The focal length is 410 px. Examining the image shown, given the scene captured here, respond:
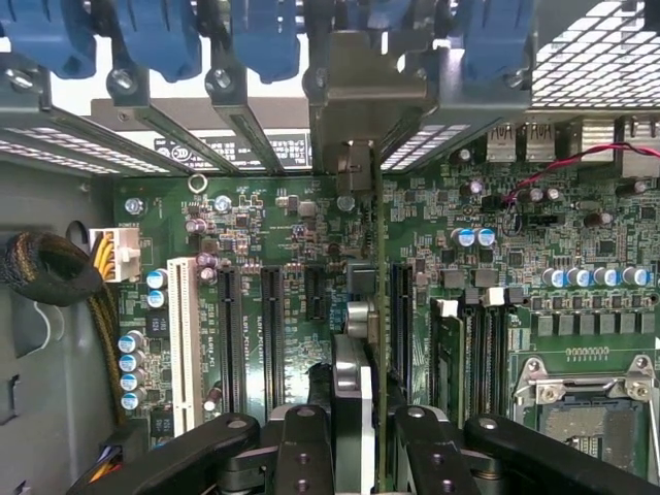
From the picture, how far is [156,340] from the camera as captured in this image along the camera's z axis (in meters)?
0.19

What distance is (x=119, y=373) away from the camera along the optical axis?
19.3 cm

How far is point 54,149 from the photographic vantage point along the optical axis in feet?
0.40

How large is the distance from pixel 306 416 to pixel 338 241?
0.337ft

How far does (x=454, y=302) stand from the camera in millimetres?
179

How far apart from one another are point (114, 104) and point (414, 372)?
0.17m

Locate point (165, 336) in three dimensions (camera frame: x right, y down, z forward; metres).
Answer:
(-0.078, 0.040, 0.192)

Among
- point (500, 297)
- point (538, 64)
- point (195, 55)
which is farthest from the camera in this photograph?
point (500, 297)

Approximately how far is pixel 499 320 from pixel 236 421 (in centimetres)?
14.2

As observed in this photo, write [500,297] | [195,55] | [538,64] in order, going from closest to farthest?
[195,55] → [538,64] → [500,297]

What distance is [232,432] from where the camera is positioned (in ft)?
0.31

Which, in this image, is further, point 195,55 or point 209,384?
point 209,384

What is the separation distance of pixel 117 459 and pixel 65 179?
12.1 centimetres

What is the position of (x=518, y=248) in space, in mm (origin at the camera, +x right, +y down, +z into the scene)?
(93, -2, 198)

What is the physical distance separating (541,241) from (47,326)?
0.705 ft

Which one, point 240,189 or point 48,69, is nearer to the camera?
point 48,69

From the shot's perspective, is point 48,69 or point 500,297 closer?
point 48,69

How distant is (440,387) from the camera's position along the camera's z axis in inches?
7.60

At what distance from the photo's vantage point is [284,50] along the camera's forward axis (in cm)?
7.5

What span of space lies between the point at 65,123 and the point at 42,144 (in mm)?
31

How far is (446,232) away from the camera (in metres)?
0.20

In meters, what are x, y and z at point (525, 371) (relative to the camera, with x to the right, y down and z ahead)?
(0.098, 0.060, 0.201)

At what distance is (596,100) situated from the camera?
14.9 centimetres
